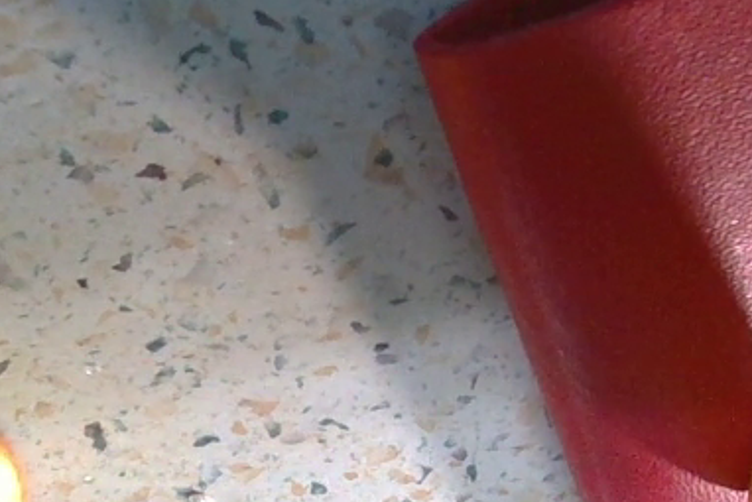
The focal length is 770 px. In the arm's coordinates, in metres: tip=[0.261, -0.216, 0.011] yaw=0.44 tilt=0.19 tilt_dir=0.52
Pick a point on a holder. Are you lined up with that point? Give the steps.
Holder: at (713, 166)
Going straight down, the gripper lands at: (362, 438)
Gap right in the image ≈ 0.030 m
Gap up in the image ≈ 0.042 m
Image right, in the arm's axes = (cos(yaw), sin(yaw)) = (cos(0.44), sin(0.44)) = (0.905, 0.426)
Image up, in the arm's axes = (-sin(yaw), cos(yaw)) = (-0.426, 0.905)
Move = gap right × image right + gap up × image up = 0.030 × (0.905, 0.426) + 0.042 × (-0.426, 0.905) = (0.009, 0.051) m
Target = tip + move = (0.261, -0.216) + (0.009, 0.051) = (0.270, -0.165) m
Length of the move = √(0.009² + 0.051²) = 0.052 m
Lined up (within 0.02 m)? 0.052 ≥ 0.02, so no
